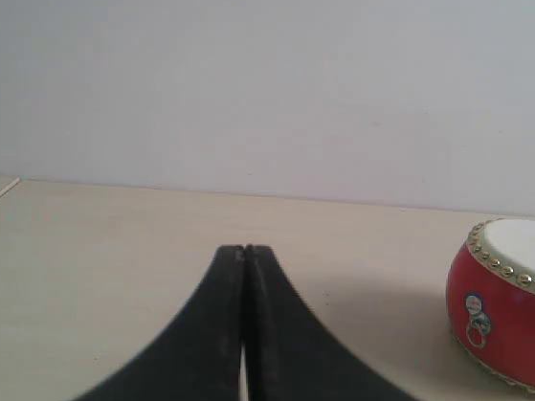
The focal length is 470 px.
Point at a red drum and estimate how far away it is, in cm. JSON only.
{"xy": [500, 276], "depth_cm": 33.6}
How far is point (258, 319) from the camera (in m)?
0.084
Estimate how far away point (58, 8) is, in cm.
55.7
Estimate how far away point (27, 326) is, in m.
0.406
